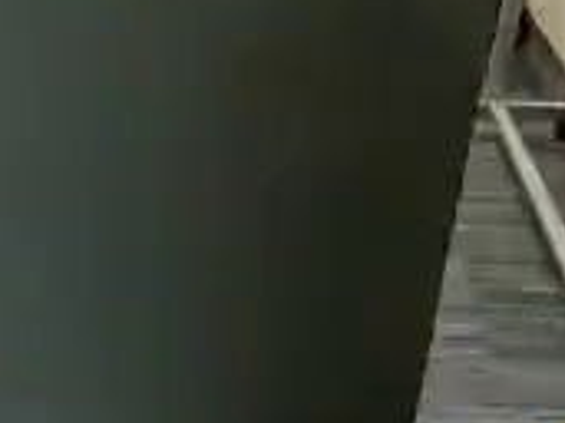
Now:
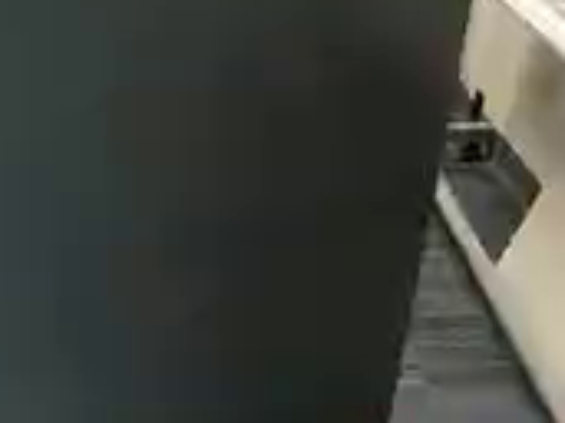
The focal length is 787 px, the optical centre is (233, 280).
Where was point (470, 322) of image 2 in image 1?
[552, 299]
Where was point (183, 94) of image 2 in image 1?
[217, 26]
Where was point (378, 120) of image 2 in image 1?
[410, 64]
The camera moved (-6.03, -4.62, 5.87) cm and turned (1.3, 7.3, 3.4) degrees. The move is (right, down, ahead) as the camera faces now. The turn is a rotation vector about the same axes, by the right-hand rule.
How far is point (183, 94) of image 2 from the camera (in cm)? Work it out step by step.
In image 1: (217, 26)
Lens distortion: small
Corrected for the turn = (217, 26) rotated by (-1.3, -7.3, -3.4) degrees = (102, 47)
Parallax in x = 102 - 183 = -81 px
Pixels from centre = 102 - 233 = -131 px
Depth = (focal length * move right - pixels from centre * move ahead) / parallax = (787 * (-6.03) - (-131) * 5.87) / (-81) = (-4745.61 - (-768.97)) / (-81) = -3976.64 / (-81) = 49.1 cm
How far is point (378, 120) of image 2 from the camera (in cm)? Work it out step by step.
In image 1: (410, 64)
Lens distortion: small
Corrected for the turn = (410, 64) rotated by (-1.3, -7.3, -3.4) degrees = (294, 80)
Parallax in x = 294 - 378 = -84 px
Pixels from centre = 294 - 233 = 61 px
Depth = (focal length * move right - pixels from centre * move ahead) / parallax = (787 * (-6.03) - 61 * 5.87) / (-84) = (-4745.61 - 358.07) / (-84) = -5103.68 / (-84) = 60.8 cm
